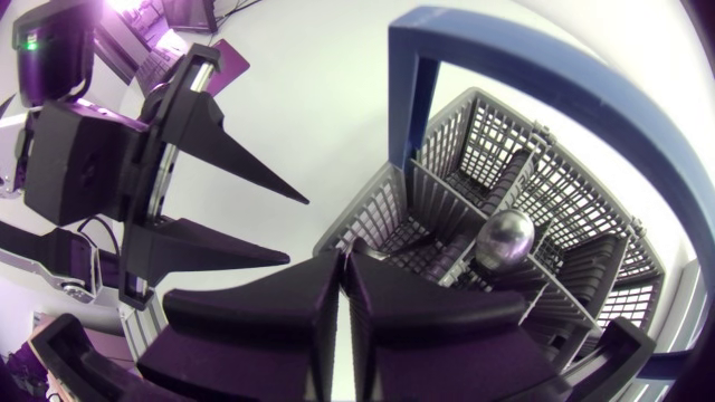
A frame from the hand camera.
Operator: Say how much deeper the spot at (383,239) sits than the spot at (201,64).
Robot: By about 3.4 in.
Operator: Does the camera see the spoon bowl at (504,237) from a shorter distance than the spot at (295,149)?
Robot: Yep
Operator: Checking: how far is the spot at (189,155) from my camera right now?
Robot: It's 14.3 in away.
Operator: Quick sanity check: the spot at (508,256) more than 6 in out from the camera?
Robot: Nope
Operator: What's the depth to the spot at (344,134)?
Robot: Depth: 11.8 in.
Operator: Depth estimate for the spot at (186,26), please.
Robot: Around 25.2 in.
